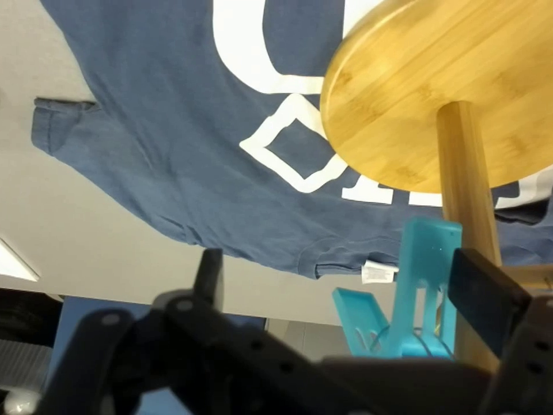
[request] From where this photo was taken, how far away is the surface at (x=365, y=30) (mm)? A rough figure will do. Reply in plain English.
[reply] The image puts the surface at (x=365, y=30) at a depth of 223 mm.
[request] Compute the norm of the vector from the surface at (x=365, y=30) to the surface at (x=412, y=347). Report lengths in mm. A rough figure will do. Reply in plain English.
[reply] distance from the surface at (x=365, y=30) to the surface at (x=412, y=347) is roughly 157 mm
[request] The surface at (x=313, y=170) and the surface at (x=412, y=347): which one is nearer to the camera? Reply in plain English.
[reply] Of the surface at (x=313, y=170) and the surface at (x=412, y=347), the shallower in depth is the surface at (x=412, y=347).
[request] Need depth of the surface at (x=283, y=159) from the camera. Report lengths in mm. A rough figure will do. Reply in plain English.
[reply] The estimated depth of the surface at (x=283, y=159) from the camera is 325 mm.
[request] Relative to the camera, is the surface at (x=345, y=175) farther off than the surface at (x=545, y=52)? Answer yes or no.
[reply] yes
[request] Less than 600 mm between the lens and the surface at (x=382, y=226)? Answer yes or no.
[reply] yes
[request] Tell me the distance between the surface at (x=545, y=52) and the surface at (x=283, y=159). Report lengths in mm. A rough figure will do. Reply in plain English.
[reply] The surface at (x=545, y=52) and the surface at (x=283, y=159) are 172 mm apart.
[request] Quick check: how far is the surface at (x=382, y=226) from the surface at (x=345, y=175) (mm)? A rough figure will do. Reply in plain English.
[reply] Measured in 3D, the distance from the surface at (x=382, y=226) to the surface at (x=345, y=175) is 65 mm.
